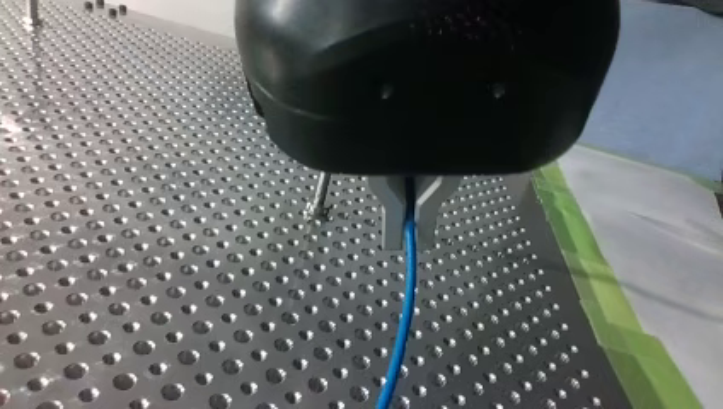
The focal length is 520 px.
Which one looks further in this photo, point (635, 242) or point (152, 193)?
point (635, 242)

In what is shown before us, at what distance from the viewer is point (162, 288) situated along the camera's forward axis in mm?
270

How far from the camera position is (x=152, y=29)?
0.66 m

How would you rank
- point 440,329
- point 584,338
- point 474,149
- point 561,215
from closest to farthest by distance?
point 474,149 < point 440,329 < point 584,338 < point 561,215

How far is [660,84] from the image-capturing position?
3.102 feet

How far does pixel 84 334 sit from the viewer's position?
23.3cm

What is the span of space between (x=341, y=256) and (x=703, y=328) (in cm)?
28.1

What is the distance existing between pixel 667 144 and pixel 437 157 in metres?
0.93

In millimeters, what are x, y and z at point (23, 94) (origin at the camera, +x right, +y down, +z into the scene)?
(-273, -100, 412)

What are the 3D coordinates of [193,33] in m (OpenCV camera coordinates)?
(-0.231, -0.249, 0.692)

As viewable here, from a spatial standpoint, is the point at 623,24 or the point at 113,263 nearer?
the point at 113,263

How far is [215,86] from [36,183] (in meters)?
0.26

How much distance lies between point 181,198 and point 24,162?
0.326ft

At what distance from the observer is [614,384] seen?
0.30 m

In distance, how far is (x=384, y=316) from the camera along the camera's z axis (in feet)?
0.98

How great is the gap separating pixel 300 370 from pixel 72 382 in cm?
9.6

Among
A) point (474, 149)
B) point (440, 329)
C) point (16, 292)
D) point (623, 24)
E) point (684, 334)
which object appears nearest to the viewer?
point (474, 149)

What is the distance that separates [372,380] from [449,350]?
55 mm

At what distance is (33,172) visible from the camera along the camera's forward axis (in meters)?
0.33

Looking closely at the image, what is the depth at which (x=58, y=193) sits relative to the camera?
31.6 centimetres

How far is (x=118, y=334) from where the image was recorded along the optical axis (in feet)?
0.78

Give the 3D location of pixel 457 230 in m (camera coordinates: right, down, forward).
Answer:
(0.072, 0.008, 0.411)
